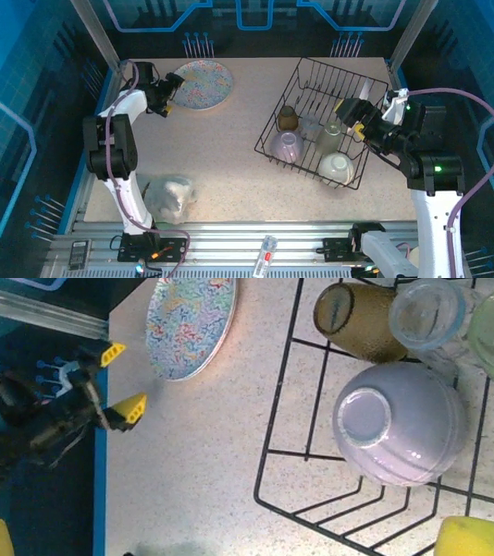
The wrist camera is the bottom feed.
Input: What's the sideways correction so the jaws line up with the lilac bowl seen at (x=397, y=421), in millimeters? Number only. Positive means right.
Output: 143
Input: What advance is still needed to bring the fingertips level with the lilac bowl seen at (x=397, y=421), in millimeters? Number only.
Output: 223
